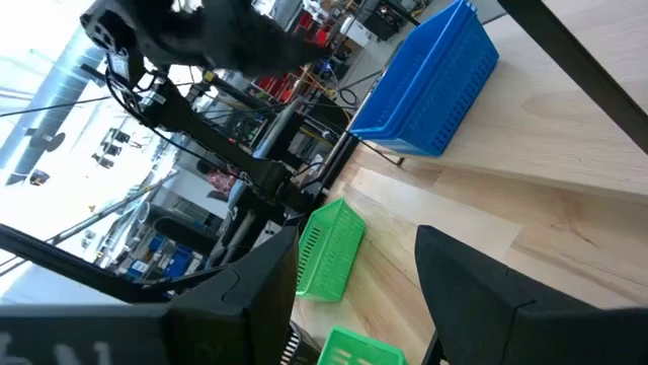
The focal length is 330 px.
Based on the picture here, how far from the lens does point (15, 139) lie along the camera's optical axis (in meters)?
3.334

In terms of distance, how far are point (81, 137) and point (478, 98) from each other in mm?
4450

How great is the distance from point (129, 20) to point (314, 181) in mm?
562

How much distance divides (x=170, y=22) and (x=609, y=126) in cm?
37.4

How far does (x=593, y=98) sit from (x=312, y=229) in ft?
1.715

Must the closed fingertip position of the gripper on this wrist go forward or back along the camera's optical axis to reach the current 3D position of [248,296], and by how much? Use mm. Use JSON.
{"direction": "back", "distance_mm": 47}

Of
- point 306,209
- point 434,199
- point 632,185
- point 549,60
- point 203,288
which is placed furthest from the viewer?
point 306,209

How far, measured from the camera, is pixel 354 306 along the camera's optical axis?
425mm

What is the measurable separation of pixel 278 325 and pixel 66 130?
4.566 m

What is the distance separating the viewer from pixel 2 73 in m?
3.198

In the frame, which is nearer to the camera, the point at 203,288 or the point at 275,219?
the point at 203,288

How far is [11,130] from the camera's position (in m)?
3.310

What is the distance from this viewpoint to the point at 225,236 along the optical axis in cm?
134.6

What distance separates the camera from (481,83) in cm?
34.0

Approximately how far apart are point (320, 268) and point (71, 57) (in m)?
4.378

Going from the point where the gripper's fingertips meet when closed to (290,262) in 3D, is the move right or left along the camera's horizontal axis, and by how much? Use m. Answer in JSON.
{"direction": "left", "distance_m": 0.020}

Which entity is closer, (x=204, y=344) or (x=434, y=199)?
(x=204, y=344)

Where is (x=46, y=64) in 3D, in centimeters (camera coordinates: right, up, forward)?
(-293.0, 127.5, 338.8)

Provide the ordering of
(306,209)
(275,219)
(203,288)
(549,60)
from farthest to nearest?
(275,219), (306,209), (549,60), (203,288)

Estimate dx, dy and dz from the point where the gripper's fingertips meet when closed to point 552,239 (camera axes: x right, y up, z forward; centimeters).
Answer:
(15.7, -2.1, 13.3)

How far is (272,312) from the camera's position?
0.074m

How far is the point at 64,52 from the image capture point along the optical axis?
3.463 m

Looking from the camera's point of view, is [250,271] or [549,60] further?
[549,60]

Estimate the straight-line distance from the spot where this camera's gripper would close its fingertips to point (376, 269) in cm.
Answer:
33.8

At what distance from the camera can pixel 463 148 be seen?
0.317 m

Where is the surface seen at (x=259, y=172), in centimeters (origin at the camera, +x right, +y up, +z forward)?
(-14.7, 3.0, 71.9)

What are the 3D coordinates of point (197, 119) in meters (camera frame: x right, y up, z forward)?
(-0.253, 0.132, 0.642)
